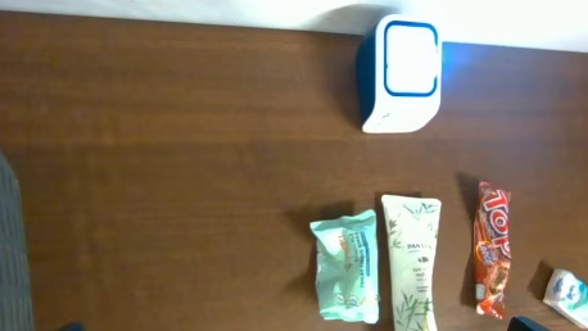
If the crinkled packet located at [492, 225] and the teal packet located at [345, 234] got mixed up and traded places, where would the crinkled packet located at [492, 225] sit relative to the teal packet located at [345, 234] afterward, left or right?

left

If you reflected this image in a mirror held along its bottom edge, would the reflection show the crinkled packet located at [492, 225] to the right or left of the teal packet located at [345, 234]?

right

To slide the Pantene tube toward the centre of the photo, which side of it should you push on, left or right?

right

